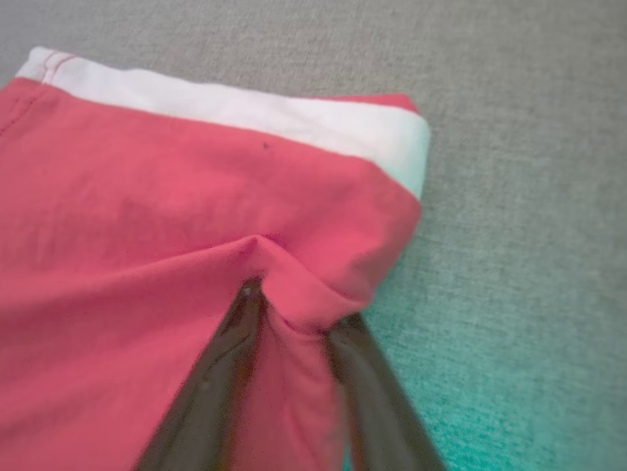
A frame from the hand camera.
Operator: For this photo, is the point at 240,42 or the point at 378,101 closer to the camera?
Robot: point at 378,101
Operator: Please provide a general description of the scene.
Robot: A piece of red or pinkish fabric with a white band along one edge lies on a plain grey surface. Two blurred, dark gripper fingers reach in from the bottom of the view and meet the fabric. The grey surface takes on a teal tint towards the lower right.
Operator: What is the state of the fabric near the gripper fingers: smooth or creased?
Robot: Creased and bunched up
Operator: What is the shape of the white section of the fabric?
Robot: It is a long, narrow strip that curves downwards at its right end.
